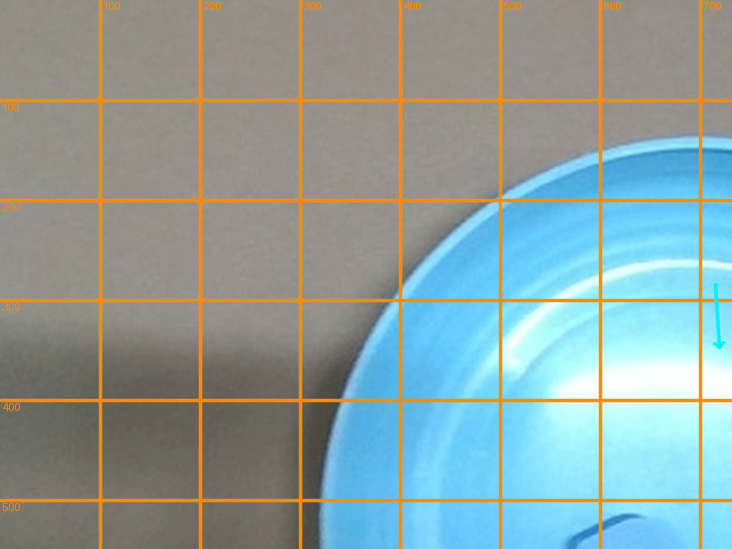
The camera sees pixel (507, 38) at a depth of 25.8 cm.
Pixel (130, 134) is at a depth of 26.0 cm.
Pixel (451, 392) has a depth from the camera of 24.1 cm.
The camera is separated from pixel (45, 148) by 26.1 cm.
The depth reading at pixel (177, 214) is 25.8 cm.
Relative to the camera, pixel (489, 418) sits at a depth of 24.2 cm.
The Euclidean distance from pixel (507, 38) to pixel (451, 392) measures 10.1 cm.
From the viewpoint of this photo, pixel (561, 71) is 25.6 cm away.
